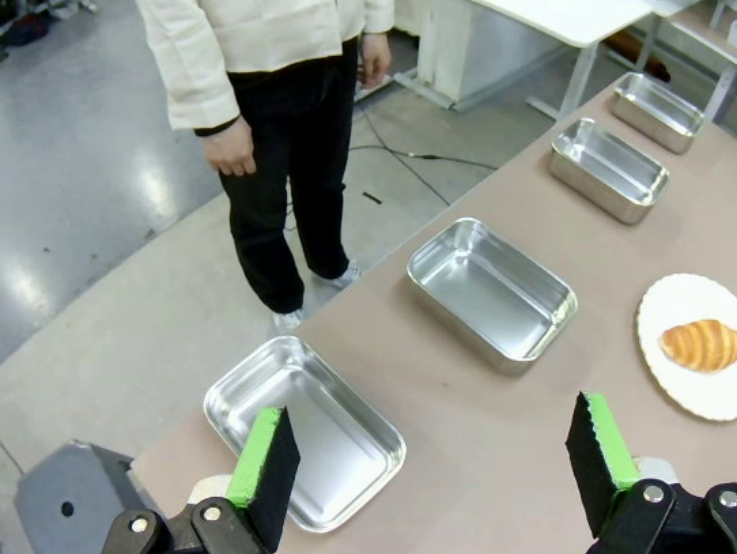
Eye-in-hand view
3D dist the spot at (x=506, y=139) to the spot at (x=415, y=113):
17.6 in
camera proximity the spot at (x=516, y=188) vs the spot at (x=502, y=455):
the spot at (x=502, y=455)
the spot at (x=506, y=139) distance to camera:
84.9 in
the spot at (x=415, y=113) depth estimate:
88.8 in
